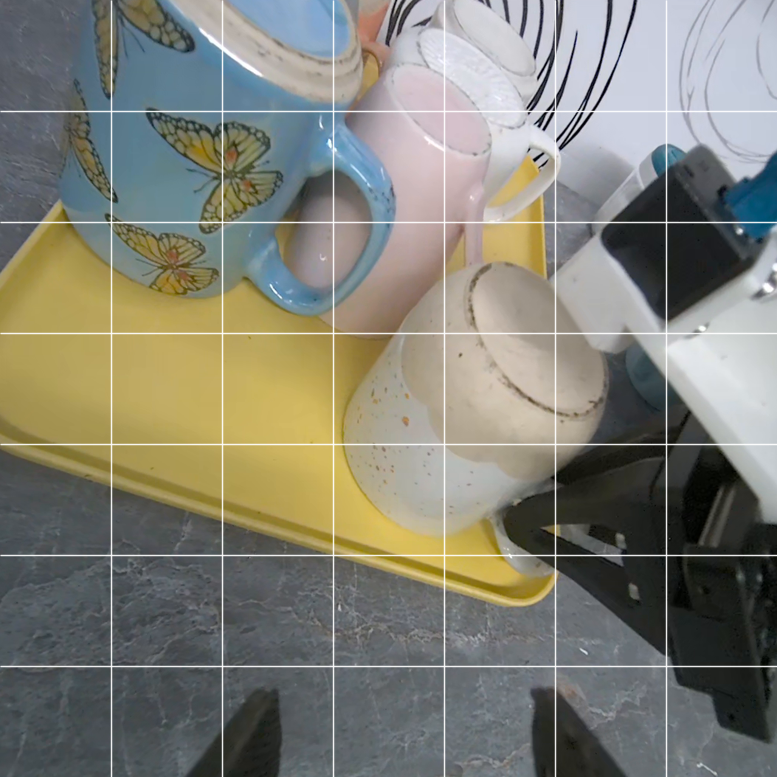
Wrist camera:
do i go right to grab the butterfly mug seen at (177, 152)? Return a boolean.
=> False
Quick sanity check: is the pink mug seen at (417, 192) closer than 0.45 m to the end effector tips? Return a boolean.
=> True
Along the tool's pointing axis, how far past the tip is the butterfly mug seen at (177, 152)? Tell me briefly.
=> About 0.122 m, forward only.
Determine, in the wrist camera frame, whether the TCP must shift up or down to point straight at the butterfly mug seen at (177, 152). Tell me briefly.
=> Shift up.
